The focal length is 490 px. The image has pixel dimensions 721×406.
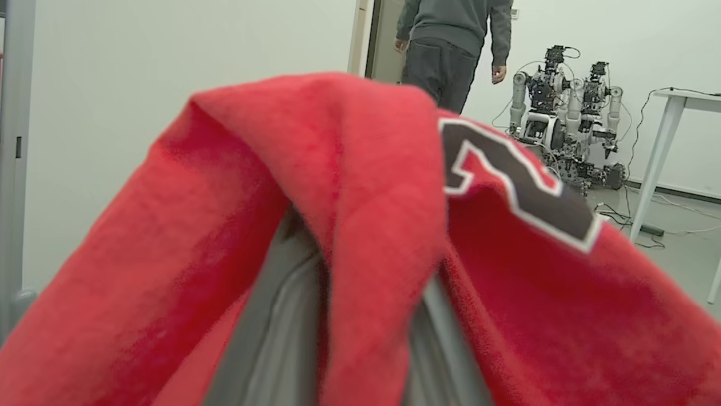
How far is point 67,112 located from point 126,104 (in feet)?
0.372

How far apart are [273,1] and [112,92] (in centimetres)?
48.3

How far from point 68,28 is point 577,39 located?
368.7cm

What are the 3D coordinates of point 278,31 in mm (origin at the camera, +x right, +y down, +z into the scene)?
(-204, -433, 1176)

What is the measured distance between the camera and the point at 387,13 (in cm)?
449.2

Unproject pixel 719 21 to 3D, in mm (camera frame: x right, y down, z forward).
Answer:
(2377, -1195, 3161)

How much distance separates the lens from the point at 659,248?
7.692 ft

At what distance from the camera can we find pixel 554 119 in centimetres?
274.0

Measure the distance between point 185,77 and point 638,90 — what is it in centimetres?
346.8

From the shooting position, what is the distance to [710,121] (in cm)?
329.4

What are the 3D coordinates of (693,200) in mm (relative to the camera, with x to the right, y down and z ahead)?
(2279, -23, 3443)

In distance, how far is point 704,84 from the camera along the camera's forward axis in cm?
326.9

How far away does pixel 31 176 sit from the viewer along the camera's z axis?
2.454 feet

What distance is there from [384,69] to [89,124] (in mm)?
4048

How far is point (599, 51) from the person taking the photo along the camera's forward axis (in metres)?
3.546

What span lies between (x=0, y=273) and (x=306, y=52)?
876 mm

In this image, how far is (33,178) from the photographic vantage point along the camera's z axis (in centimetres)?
75.2

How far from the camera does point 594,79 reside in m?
3.475
